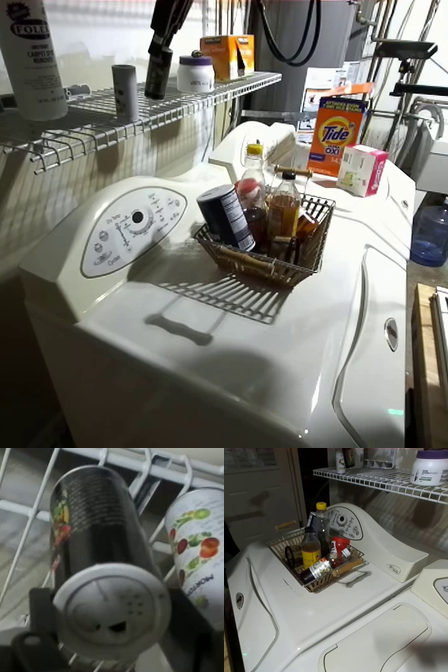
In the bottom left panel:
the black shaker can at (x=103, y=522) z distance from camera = 172mm.
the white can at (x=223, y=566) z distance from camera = 228mm.
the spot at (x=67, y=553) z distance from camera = 164mm.
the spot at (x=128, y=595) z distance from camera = 155mm.
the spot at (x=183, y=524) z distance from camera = 258mm.
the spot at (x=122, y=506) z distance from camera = 187mm.
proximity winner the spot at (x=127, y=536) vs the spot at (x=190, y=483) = The spot at (x=127, y=536).
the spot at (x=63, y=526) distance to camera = 181mm.
